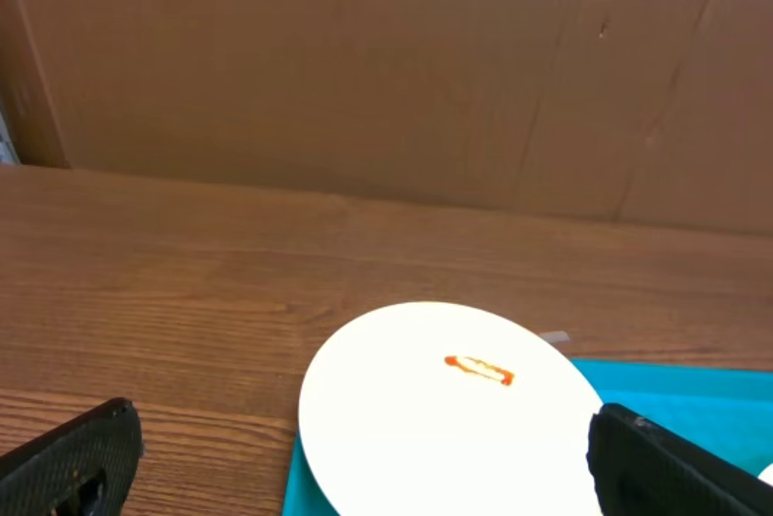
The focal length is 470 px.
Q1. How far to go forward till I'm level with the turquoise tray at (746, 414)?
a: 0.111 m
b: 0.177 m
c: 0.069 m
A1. b

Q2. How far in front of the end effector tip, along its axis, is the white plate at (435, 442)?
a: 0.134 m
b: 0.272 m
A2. a

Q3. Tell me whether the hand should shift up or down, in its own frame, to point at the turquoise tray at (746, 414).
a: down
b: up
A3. a

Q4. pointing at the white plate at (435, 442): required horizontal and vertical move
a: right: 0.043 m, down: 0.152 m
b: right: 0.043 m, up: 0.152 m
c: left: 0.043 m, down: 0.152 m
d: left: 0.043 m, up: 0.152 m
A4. a

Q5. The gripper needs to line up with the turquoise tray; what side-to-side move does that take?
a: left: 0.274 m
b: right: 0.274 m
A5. b

